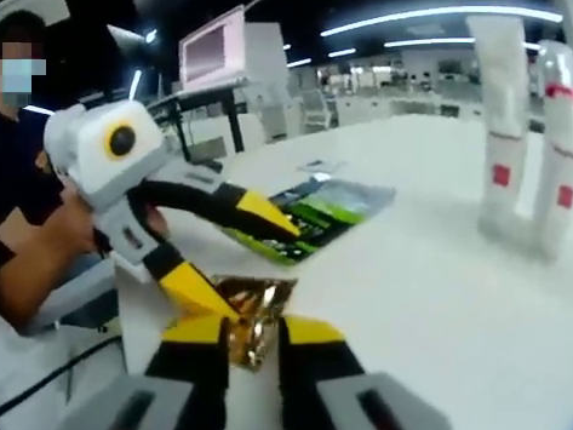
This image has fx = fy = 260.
The surface at (196,238) closer than the surface at (251,101)? Return JSON.
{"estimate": true}
What is the distance between the camera and the surface at (437,380) (feet)? Return JSON.
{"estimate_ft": 0.3}
the camera and the surface at (419,78) less than 20 ft apart? Return JSON.
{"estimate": true}
the depth at the surface at (327,26) (feet)? Return JSON.
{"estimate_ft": 13.7}
Can you tell how far the surface at (402,84) is from the camera (feet)? Return JSON.
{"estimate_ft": 15.0}
